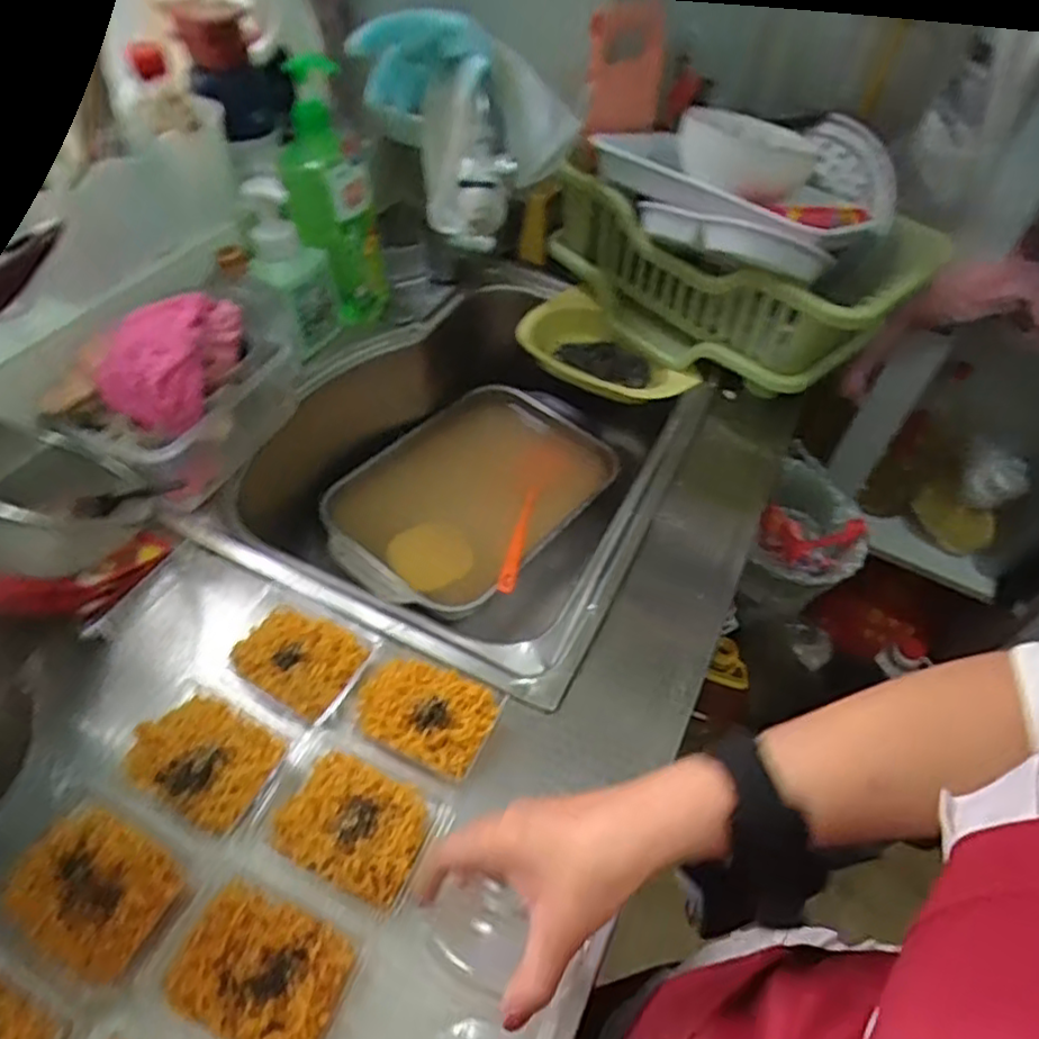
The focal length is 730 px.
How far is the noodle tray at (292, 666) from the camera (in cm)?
57.4
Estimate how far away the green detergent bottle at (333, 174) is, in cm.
81.3
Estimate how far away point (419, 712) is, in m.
0.544
